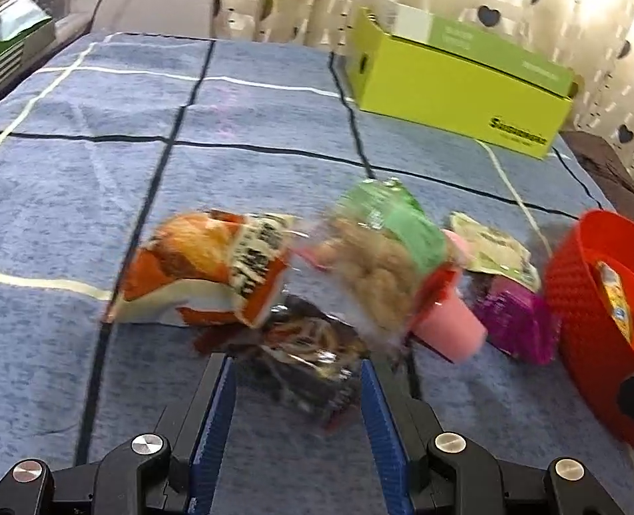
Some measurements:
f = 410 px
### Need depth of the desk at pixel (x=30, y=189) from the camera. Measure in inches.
The desk at pixel (x=30, y=189) sits about 9 in away.

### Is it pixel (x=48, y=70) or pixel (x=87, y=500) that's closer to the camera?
Pixel (x=87, y=500) is closer.

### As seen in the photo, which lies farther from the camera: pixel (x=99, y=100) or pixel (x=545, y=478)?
Pixel (x=99, y=100) sits farther back.

